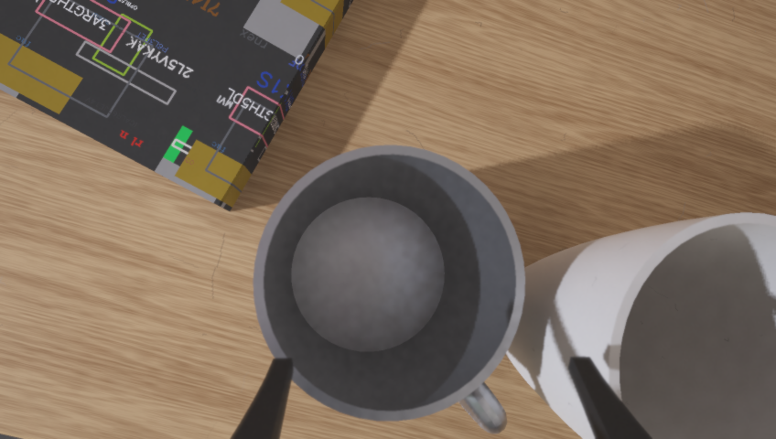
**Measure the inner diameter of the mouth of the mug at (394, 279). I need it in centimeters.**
8.3

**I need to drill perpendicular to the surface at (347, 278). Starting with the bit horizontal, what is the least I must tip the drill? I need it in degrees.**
90

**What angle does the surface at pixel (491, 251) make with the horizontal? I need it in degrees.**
89

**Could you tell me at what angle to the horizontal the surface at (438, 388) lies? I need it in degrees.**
90

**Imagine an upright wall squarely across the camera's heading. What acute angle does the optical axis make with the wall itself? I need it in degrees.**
9

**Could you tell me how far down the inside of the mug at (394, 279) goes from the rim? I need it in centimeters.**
8.5

